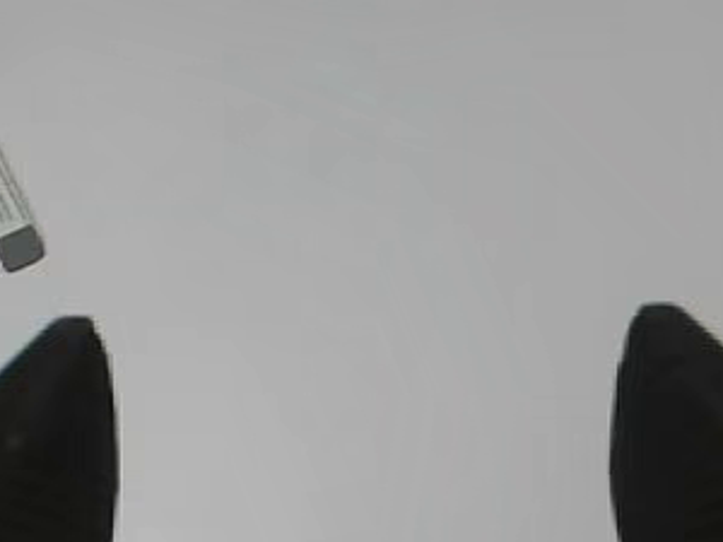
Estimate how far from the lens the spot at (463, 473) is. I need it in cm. It's about 37.6 cm away.
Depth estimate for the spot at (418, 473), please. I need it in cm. The depth is 37.7 cm.
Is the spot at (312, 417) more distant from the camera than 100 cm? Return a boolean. false
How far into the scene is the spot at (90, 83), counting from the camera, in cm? 47.9 cm or so.
